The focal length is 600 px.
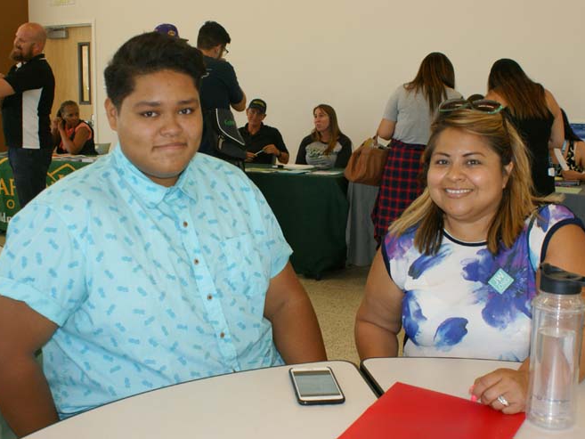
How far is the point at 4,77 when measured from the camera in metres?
3.84

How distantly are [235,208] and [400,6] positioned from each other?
4.73 metres

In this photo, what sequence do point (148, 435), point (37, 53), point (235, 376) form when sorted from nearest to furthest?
point (148, 435)
point (235, 376)
point (37, 53)

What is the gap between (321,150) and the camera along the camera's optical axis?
5316 mm

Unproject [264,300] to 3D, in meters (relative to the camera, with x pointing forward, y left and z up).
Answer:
(1.50, 0.07, -0.20)

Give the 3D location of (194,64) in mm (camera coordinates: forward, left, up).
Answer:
(1360, 220, 348)

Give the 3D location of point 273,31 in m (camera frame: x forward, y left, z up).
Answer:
(6.32, 0.20, 1.97)

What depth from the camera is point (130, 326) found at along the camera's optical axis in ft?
3.95

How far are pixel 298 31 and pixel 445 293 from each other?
5.19 m

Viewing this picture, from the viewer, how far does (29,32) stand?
12.4ft

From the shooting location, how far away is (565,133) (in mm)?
3975

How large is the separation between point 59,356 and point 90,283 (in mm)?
192

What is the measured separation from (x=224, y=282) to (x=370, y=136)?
470cm

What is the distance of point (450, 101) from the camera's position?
1579 mm

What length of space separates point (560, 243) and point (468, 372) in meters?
0.44

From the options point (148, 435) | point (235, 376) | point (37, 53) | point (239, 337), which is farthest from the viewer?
point (37, 53)

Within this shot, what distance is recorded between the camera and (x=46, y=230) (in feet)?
3.79

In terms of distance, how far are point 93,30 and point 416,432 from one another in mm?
7485

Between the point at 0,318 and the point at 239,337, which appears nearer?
the point at 0,318

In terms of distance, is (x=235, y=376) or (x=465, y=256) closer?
(x=235, y=376)

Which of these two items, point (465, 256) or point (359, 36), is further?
point (359, 36)

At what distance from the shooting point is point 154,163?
1320 millimetres

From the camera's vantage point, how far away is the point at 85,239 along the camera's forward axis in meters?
1.19
